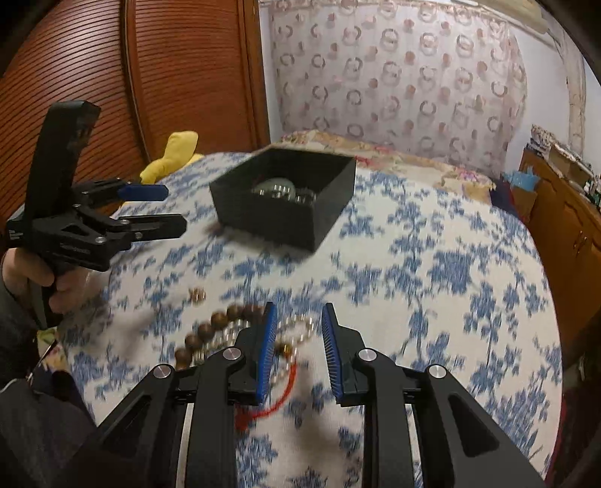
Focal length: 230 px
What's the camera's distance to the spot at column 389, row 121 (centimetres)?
166.6 centimetres
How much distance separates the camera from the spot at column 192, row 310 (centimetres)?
18.2 centimetres
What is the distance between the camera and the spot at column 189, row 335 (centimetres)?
15.4 centimetres
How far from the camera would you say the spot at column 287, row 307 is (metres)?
0.182 metres
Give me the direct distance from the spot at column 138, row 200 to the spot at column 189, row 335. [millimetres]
159 millimetres
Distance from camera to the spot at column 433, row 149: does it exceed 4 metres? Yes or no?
no
